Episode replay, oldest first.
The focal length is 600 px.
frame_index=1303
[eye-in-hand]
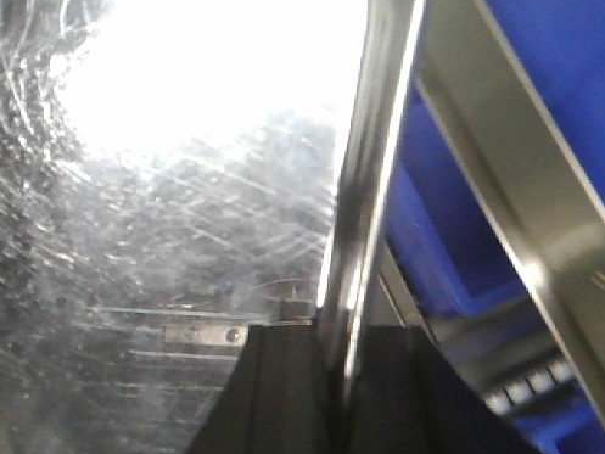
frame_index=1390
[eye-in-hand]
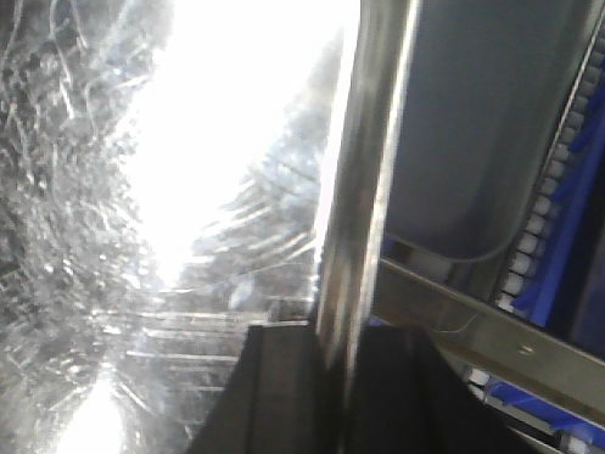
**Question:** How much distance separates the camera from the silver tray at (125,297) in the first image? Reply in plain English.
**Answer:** The silver tray at (125,297) in the first image lies at roughly 17.3 centimetres from the camera.

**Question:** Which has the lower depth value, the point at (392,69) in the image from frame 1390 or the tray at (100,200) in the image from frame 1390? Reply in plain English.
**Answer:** For the point at (392,69) in the image from frame 1390 versus the tray at (100,200) in the image from frame 1390, closer to the camera is the point at (392,69) in the image from frame 1390.

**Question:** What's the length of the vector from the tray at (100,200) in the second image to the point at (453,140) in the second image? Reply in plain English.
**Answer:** The direct distance between the tray at (100,200) in the second image and the point at (453,140) in the second image works out to 20.3 centimetres.

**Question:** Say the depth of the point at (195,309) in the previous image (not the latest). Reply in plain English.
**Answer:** As far as I can tell, the point at (195,309) in the previous image (not the latest) is 17.4 centimetres from the camera.

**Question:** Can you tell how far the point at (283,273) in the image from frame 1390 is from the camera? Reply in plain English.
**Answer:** The depth of the point at (283,273) in the image from frame 1390 is 15.4 centimetres.

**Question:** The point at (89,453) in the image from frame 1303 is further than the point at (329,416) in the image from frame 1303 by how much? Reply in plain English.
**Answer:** From the viewpoint, the point at (89,453) in the image from frame 1303 is farther than the point at (329,416) in the image from frame 1303 by approximately 8.8 centimetres.

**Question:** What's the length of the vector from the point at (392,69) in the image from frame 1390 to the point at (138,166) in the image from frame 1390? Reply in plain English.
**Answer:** In the real scene, the point at (392,69) in the image from frame 1390 and the point at (138,166) in the image from frame 1390 are separated by 7.0 centimetres, point to point.

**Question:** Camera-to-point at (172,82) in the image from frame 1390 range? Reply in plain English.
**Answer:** The camera is separated from the point at (172,82) in the image from frame 1390 by 15.6 centimetres.

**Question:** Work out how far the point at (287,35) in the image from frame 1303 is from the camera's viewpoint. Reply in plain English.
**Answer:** The scene depth at the point at (287,35) in the image from frame 1303 is 15.9 centimetres.

